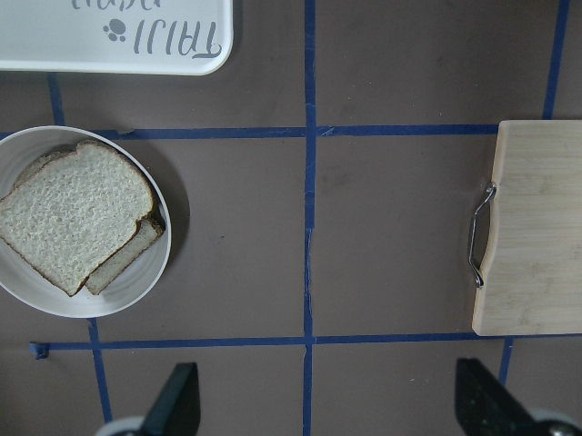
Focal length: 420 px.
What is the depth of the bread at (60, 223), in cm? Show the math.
Real span ≈ 13.5 cm
Edge pixels: (25, 259), (125, 159)
Span in pixels = √((125 - 25)² + (259 - 159)²) = 141 px
Distance = focal length × real span / span in pixels = 420 × 13.5 / 141 = 40.2 cm
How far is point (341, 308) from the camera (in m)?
0.48
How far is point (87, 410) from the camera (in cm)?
51.0
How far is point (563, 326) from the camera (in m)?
0.47
